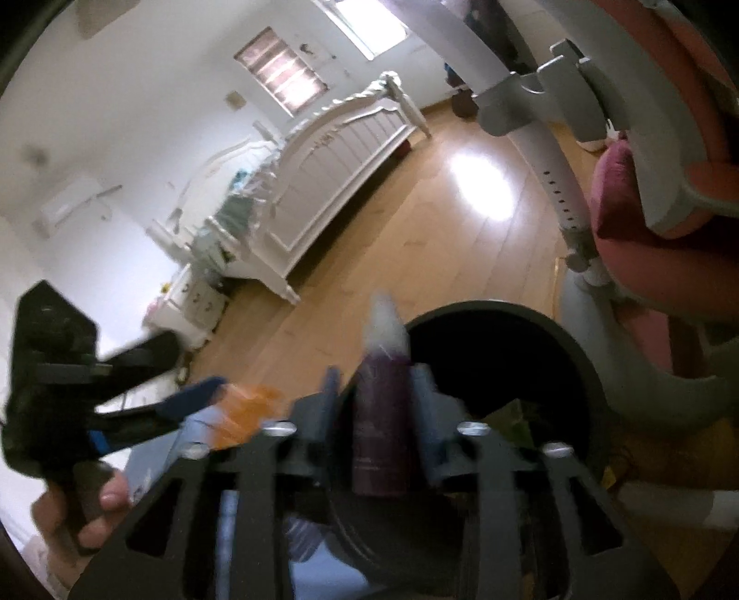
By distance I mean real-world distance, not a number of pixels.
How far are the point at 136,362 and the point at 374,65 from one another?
3.783 m

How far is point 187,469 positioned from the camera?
61 millimetres

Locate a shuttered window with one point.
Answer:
(281, 79)

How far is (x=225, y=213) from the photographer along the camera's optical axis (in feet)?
4.198

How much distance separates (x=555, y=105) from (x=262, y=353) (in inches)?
63.64

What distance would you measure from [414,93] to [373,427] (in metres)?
3.626

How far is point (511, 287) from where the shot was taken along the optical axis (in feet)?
2.582

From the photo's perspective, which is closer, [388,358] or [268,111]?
[388,358]

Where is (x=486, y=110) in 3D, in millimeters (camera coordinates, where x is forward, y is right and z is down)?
(296, 156, -268)

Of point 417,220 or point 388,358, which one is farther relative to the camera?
point 417,220

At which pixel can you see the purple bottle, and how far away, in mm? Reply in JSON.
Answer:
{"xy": [380, 429], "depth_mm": 107}

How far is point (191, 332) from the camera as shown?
2.271 metres

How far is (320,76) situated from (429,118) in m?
1.629

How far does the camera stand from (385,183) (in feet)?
6.505

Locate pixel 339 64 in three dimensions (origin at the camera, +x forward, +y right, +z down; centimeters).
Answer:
(260.3, -39.7, -307.0)

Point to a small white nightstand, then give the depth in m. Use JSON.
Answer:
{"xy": [194, 300], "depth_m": 2.322}

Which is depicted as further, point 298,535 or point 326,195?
point 326,195

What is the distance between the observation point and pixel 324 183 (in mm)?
1634

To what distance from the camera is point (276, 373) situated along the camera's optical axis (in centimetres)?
130.2

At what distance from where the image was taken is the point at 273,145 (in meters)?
3.212
